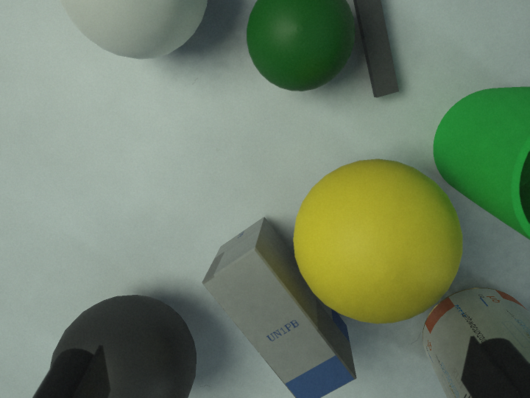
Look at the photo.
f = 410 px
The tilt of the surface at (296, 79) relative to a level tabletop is 54 deg.
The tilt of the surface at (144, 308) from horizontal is 90 deg.
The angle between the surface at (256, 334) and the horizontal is 0 deg.
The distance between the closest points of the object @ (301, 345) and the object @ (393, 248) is 0.007 metres.
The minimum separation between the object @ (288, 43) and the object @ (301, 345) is 0.063 metres.
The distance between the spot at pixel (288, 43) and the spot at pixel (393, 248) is 0.080 metres.
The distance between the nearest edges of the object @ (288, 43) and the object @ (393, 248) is 0.033 metres.
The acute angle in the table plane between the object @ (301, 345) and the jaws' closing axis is 54 deg.
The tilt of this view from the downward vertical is 16 deg.
